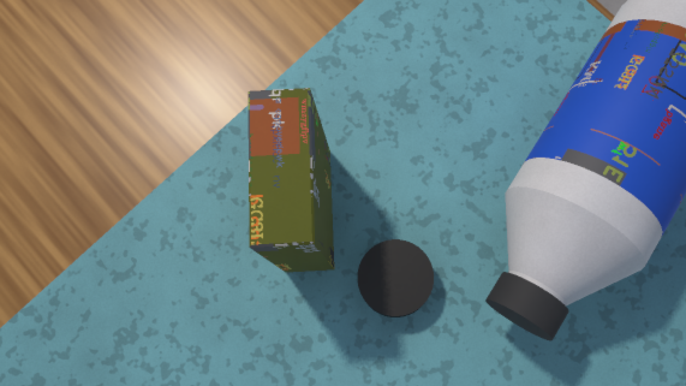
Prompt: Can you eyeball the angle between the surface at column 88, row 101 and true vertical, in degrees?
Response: 90

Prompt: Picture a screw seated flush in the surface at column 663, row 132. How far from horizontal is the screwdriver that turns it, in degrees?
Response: 79

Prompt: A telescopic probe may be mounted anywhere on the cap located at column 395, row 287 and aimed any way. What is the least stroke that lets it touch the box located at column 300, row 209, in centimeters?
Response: 1

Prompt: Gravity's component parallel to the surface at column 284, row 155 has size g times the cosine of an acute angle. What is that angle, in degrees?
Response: 90

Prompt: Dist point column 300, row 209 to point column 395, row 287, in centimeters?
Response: 7

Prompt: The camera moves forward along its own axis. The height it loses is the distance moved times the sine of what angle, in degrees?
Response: 75

